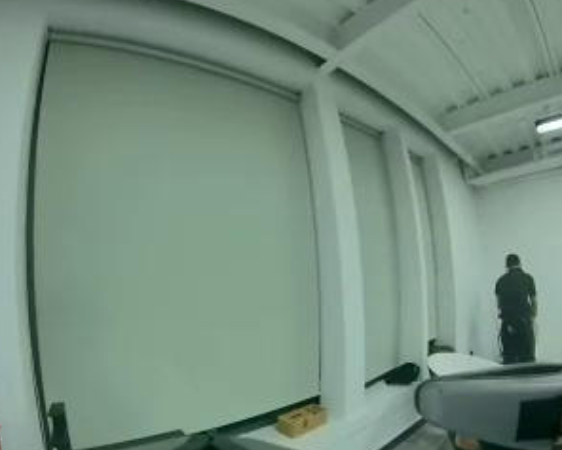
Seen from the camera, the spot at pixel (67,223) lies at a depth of 34.6in.
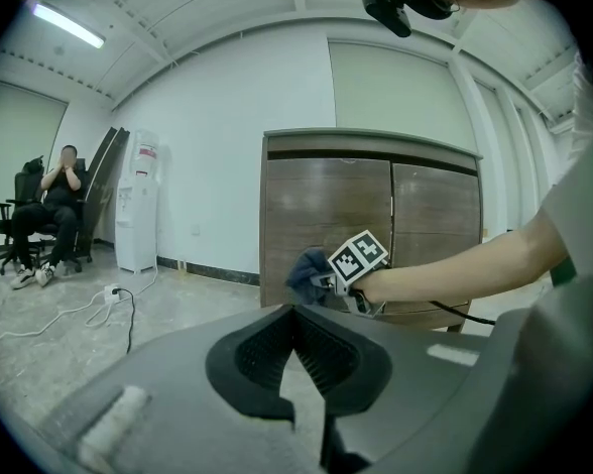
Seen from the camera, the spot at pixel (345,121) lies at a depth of 38.3in.
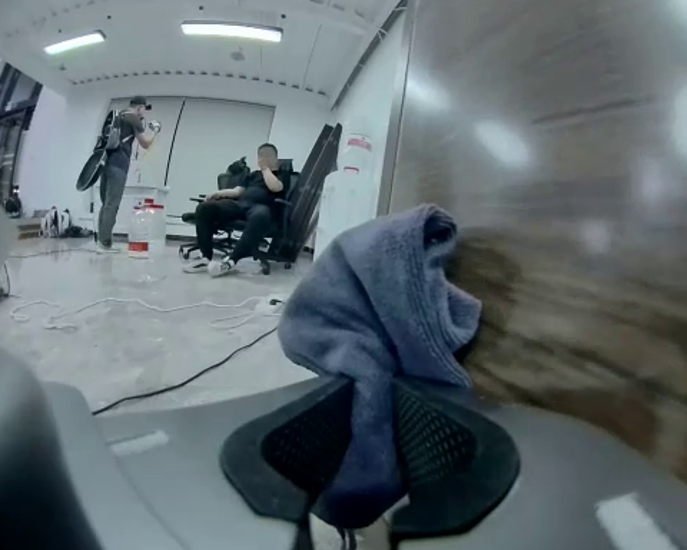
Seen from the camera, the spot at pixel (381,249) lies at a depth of 3.7in.
